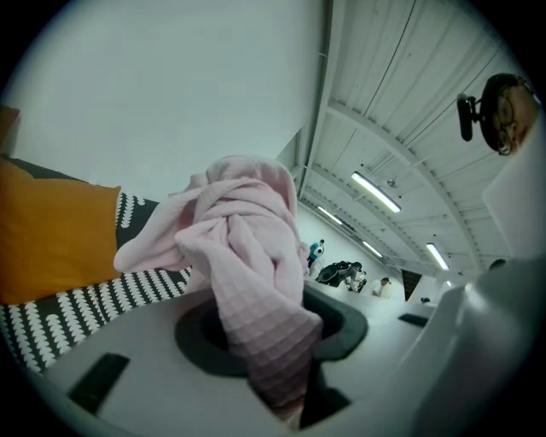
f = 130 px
[request] How much more remote from the camera is point (200,145) than point (186,132)? A rough figure will do. Tell me briefly.
[reply] 126 millimeters behind.
[request] how far away is point (327,193) from the camera in this shot
A rough figure will do. Tell me briefly.
[reply] 3788 millimeters.
[request] Estimate depth: point (226,143). A rough figure will do. Tell me briefly.
[reply] It's 824 millimeters away.
[request] Checking: how far is point (163,173) from point (186,132)? A rough figure will do. Tell me briefly.
[reply] Approximately 255 millimeters.
[request] Would point (340,129) be more than 850 millimeters from the camera in this shot?
[reply] yep
[request] what depth is point (163,173) at
A rough figure will do. Tell me briefly.
[reply] The depth is 566 millimeters.
